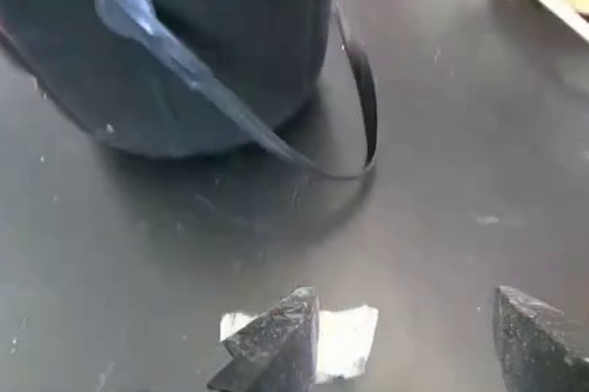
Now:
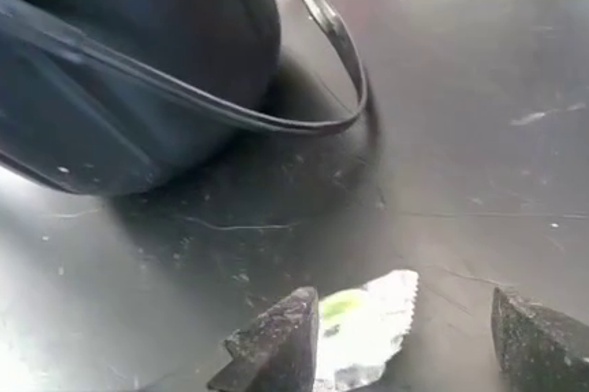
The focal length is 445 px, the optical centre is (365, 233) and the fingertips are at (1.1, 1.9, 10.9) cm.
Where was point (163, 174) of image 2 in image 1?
[186, 152]
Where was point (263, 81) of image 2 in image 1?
[296, 104]
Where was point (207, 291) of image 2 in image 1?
[200, 270]
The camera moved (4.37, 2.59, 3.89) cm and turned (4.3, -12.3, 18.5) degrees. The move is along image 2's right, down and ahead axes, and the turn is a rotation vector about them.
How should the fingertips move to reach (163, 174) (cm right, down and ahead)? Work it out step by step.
Match in image 1: (186, 152)
Lens distortion: small
Corrected for the turn = (186, 152) rotated by (-4.3, 12.3, -18.5) degrees = (279, 232)
Parallax in x = 279 − 163 = 116 px
Pixels from centre = 279 − 365 = -86 px
Depth = (focal length × move right − pixels from centre × move ahead) / parallax = (445 × 4.37 − (-86) × 3.89) / 116 = (1944.65 − (-334.54)) / 116 = 2279.19 / 116 = 19.6 cm
Right of the camera = (x − centre x) × depth / focal length = (163 − 365) × 19.6 / 445 = -8.9 cm
Down from the camera = (y − centre y) × depth / focal length = (174 − 233) × 19.6 / 445 = -2.6 cm
Offset = (right, down, depth) − fingertips = (-8.9, -2.6, 19.6) − (1.1, 1.9, 10.9) = (-10.0, -4.5, 8.7) cm
Would the fingertips close on that exact spot? no
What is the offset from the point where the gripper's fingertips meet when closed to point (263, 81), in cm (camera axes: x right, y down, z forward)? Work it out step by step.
Match in image 1: (296, 104)
Lens distortion: small
Corrected for the turn = (296, 104) rotated by (-4.3, 12.3, -18.5) degrees = (360, 153)
Parallax in x = 360 − 263 = 97 px
Pixels from centre = 360 − 365 = -5 px
Depth = (focal length × move right − pixels from centre × move ahead) / parallax = (445 × 4.37 − (-5) × 3.89) / 97 = (1944.65 − (-19.45)) / 97 = 1964.1 / 97 = 20.2 cm
Right of the camera = (x − centre x) × depth / focal length = (263 − 365) × 20.2 / 445 = -4.6 cm
Down from the camera = (y − centre y) × depth / focal length = (81 − 233) × 20.2 / 445 = -6.9 cm
Offset = (right, down, depth) − fingertips = (-4.6, -6.9, 20.2) − (1.1, 1.9, 10.9) = (-5.7, -8.8, 9.3) cm
Would the fingertips close on that exact spot? no
